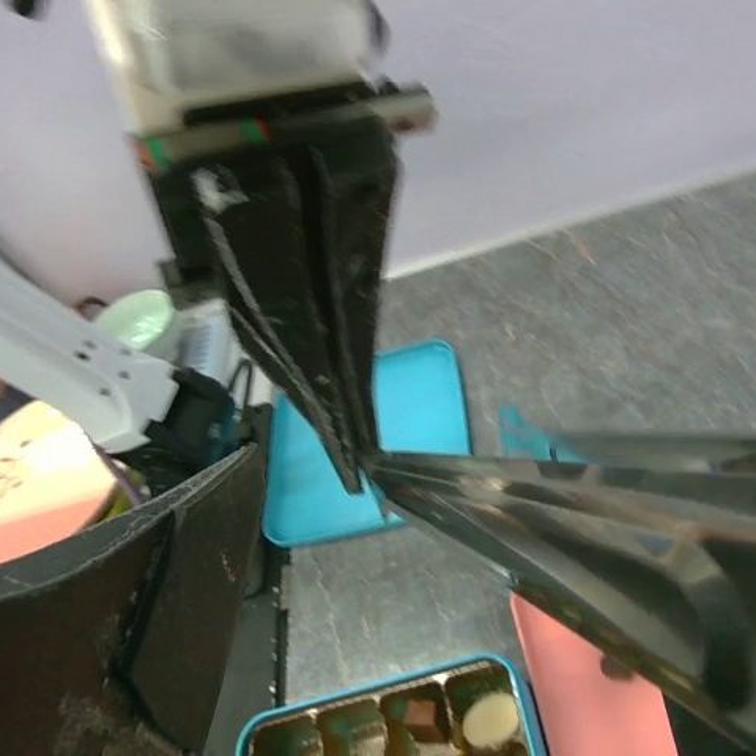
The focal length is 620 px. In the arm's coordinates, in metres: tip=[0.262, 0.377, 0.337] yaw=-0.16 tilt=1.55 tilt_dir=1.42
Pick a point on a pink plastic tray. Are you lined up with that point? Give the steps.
Pink plastic tray: at (594, 712)
Where the gripper would land, going straight down: (556, 717)
Offset right in the picture ≈ 0.024 m
Offset up in the picture ≈ 0.002 m
Picture right, in the arm's axes = (cos(yaw), sin(yaw)) = (cos(-0.16), sin(-0.16)) = (0.987, -0.159)
Picture up, in the arm's axes = (-sin(yaw), cos(yaw)) = (0.159, 0.987)
Move = offset right × picture right + offset up × picture up = 0.024 × (0.987, -0.159) + 0.002 × (0.159, 0.987) = (0.024, -0.002) m
Goal = tip + move = (0.262, 0.377) + (0.024, -0.002) = (0.286, 0.375) m
Length of the move = √(0.024² + (-0.002)²) = 0.024 m
Lined up (within 0.02 m)? 0.024 ≥ 0.02, so no
